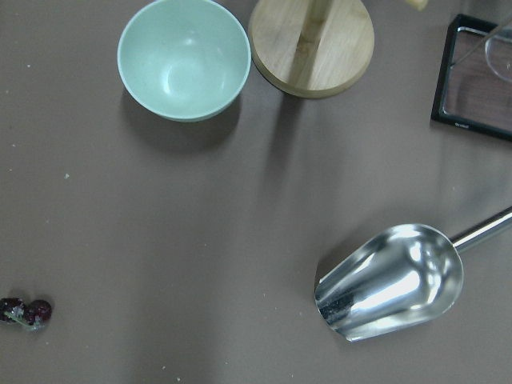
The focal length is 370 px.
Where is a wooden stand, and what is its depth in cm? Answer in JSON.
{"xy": [312, 46], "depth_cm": 42.9}
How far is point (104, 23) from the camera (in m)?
0.433
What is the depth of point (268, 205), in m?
0.412
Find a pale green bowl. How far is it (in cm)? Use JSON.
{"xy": [184, 51], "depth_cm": 41.7}
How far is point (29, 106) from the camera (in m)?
0.413
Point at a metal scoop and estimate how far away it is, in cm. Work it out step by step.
Position in the image: (402, 279)
Edge pixels: (405, 225), (432, 318)
Span in pixels = sqrt((432 - 405)^2 + (318 - 225)^2) = 97 px
Real span: about 9.8 cm
Depth = focal length * real span / span in pixels = 370 * 9.8 / 97 = 37.4 cm
